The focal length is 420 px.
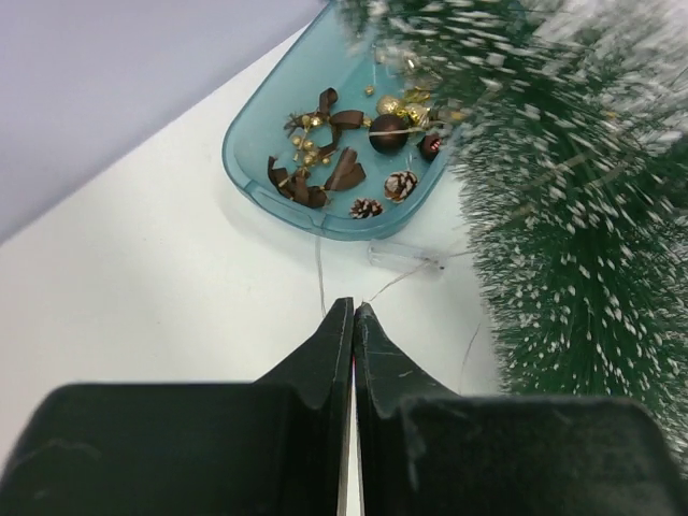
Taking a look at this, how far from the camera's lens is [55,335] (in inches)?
20.45

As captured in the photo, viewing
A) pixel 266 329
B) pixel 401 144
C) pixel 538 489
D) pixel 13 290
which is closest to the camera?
pixel 538 489

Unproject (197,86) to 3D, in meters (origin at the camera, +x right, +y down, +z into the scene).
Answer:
(-0.231, -0.261, 0.631)

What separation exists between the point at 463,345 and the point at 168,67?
1.768 ft

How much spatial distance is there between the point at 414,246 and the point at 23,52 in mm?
499

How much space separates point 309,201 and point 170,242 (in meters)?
0.196

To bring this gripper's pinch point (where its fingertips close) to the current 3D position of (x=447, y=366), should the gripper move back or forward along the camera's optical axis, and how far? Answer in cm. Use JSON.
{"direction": "forward", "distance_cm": 25.9}

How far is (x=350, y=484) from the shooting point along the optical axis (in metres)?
0.383

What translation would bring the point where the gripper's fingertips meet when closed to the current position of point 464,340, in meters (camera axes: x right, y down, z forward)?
(0.113, 0.062, 0.266)

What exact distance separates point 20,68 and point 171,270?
0.289 meters

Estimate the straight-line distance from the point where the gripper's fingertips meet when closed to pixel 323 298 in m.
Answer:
0.318

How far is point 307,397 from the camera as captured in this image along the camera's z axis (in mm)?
70

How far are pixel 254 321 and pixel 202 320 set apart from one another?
65 mm

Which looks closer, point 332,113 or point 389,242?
point 389,242

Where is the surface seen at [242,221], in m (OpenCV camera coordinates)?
(-0.135, -0.046, 0.531)

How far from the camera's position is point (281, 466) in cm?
3.7

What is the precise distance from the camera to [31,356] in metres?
0.514

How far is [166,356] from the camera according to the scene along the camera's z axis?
47.6 centimetres

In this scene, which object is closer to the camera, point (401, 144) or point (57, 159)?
point (401, 144)

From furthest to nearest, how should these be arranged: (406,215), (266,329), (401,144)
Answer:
(401,144), (266,329), (406,215)

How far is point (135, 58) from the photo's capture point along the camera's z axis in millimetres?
552

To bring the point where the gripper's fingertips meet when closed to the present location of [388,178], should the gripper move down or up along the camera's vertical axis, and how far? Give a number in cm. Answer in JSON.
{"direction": "up", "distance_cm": 10.9}

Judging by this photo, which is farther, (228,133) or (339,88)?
(339,88)

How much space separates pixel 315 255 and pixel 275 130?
0.173 metres

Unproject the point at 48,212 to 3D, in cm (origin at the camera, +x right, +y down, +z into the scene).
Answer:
(-44.2, -6.8, 61.1)

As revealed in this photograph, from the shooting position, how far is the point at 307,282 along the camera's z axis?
47.7 cm

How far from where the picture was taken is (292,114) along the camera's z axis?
0.546m
